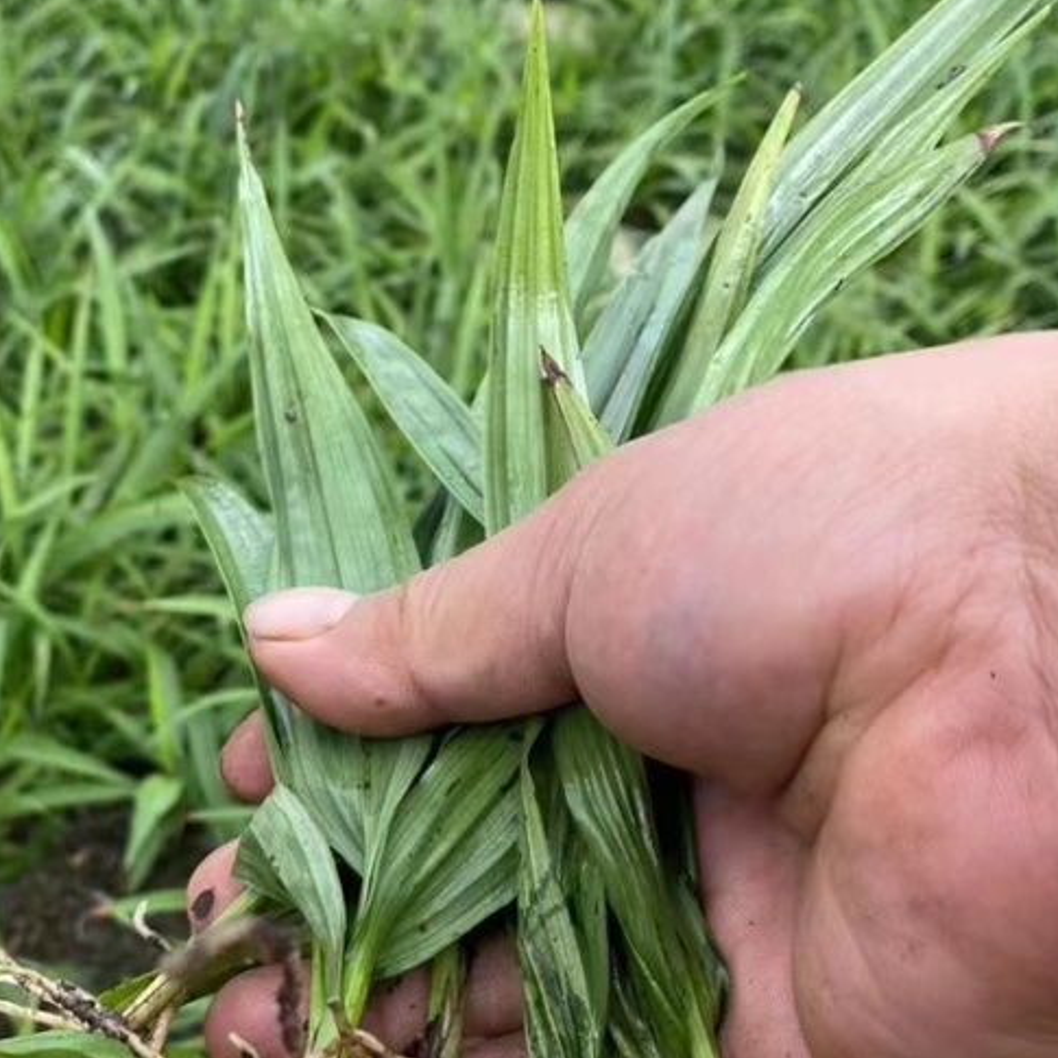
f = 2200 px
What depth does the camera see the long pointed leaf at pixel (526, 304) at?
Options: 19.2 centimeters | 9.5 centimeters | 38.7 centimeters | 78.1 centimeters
38.7 centimeters
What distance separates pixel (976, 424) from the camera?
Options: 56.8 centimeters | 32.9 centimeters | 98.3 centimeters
32.9 centimeters
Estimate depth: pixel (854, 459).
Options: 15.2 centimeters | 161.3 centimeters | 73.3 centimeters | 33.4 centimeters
33.4 centimeters
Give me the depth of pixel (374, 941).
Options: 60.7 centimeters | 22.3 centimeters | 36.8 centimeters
36.8 centimeters
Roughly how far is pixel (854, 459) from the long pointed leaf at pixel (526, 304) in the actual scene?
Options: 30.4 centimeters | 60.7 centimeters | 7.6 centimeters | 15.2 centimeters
7.6 centimeters
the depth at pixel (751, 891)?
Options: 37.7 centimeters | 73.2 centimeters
37.7 centimeters
